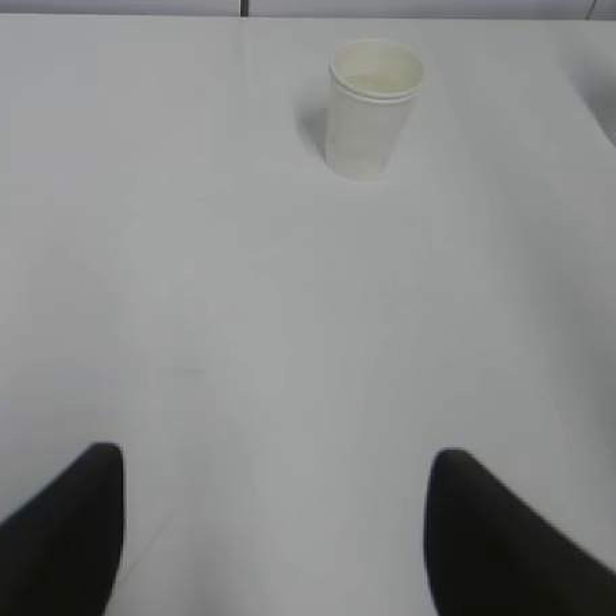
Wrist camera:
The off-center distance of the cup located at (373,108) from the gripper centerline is 6.9 centimetres right.
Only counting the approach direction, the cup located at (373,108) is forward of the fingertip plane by 39.4 centimetres.
